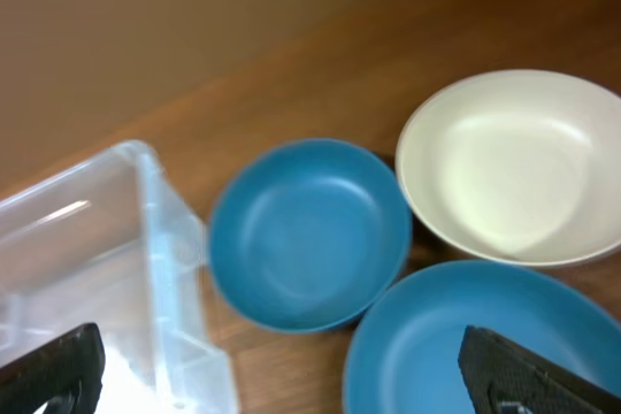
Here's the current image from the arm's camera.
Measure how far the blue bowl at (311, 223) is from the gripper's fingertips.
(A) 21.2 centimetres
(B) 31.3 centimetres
(B) 31.3 centimetres
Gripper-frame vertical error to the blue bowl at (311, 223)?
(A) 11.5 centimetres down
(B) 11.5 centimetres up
(A) 11.5 centimetres down
